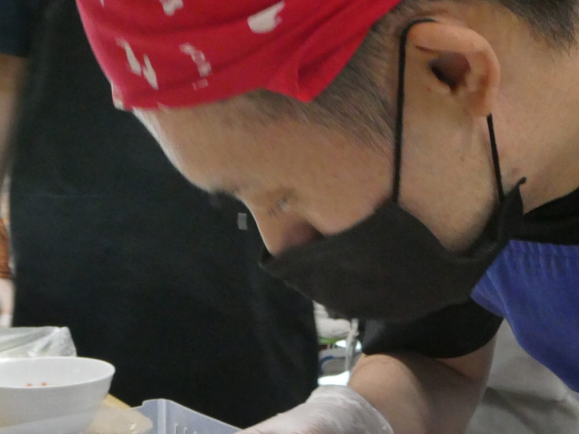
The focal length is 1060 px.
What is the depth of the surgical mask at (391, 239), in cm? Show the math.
Opposite edges: (432, 20), (272, 276)
Physical size ≈ 15.6 cm
Size in pixels = √((432 - 272)² + (276 - 20)²) = 302 px
Distance = focal length × physical size / size in pixels = 1060 × 15.6 / 302 = 54.8 cm
